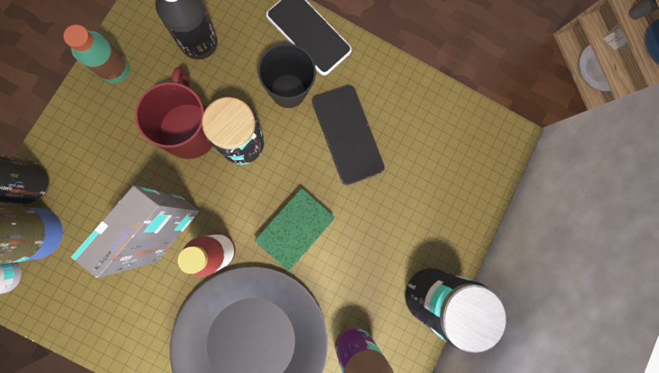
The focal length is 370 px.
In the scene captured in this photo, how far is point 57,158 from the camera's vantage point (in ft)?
1.86

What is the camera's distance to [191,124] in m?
0.59

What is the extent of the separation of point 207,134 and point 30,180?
276 mm

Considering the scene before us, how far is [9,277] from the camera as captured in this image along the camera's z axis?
0.53 m

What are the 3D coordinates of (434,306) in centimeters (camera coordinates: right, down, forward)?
(13.1, 15.1, 46.9)

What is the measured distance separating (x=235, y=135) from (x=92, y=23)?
56.27 inches

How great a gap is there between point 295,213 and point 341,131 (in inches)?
5.98

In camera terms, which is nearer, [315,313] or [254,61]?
[315,313]

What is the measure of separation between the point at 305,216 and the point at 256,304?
154mm

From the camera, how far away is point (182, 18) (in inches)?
19.42

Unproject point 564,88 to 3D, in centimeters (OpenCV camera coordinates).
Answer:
(103.2, -43.2, 163.8)

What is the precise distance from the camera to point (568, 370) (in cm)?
36.9

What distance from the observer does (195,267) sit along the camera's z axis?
0.42 meters

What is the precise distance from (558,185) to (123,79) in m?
0.68

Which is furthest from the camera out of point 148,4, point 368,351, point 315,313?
point 148,4

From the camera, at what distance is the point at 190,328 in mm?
549

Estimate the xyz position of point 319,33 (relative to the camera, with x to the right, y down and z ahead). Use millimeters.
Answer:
(-17, -253, 616)

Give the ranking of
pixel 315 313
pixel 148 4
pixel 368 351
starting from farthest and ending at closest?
pixel 148 4
pixel 315 313
pixel 368 351

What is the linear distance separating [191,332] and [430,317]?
0.34 metres

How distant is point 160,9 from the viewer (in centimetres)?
49.0

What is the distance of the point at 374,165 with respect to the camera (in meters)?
0.60

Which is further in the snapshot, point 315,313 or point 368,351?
point 315,313

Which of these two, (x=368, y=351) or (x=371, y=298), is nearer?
(x=368, y=351)
